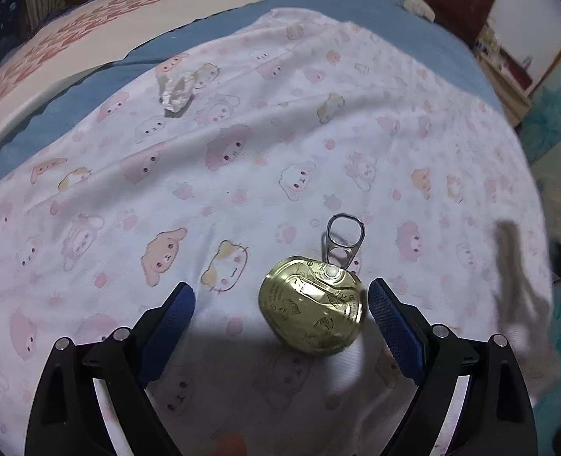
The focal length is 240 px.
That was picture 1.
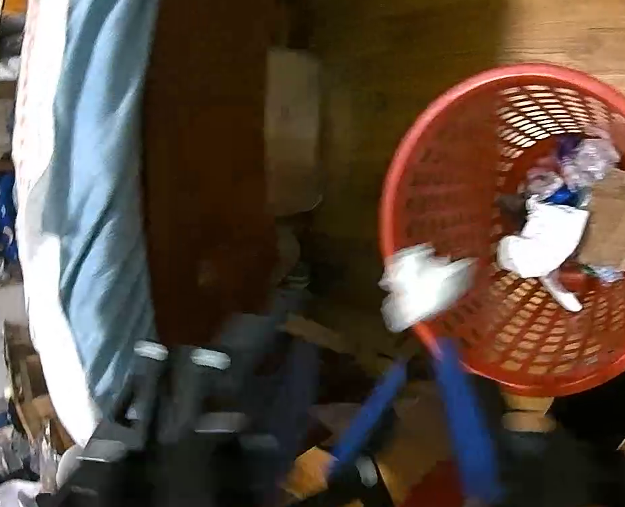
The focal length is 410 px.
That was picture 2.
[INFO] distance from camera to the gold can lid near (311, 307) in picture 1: 4.5 inches
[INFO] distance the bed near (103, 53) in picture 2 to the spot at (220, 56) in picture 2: 5.3 inches
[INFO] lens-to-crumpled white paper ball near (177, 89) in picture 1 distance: 6.4 inches
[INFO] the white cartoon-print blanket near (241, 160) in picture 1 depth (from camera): 5.9 inches
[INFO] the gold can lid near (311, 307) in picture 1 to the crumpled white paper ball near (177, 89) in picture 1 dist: 7.6 inches
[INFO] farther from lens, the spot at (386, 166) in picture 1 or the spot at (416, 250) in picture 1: the spot at (386, 166) in picture 1
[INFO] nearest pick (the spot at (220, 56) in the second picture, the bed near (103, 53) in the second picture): the bed near (103, 53) in the second picture
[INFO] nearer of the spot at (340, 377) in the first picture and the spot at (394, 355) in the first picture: the spot at (394, 355) in the first picture
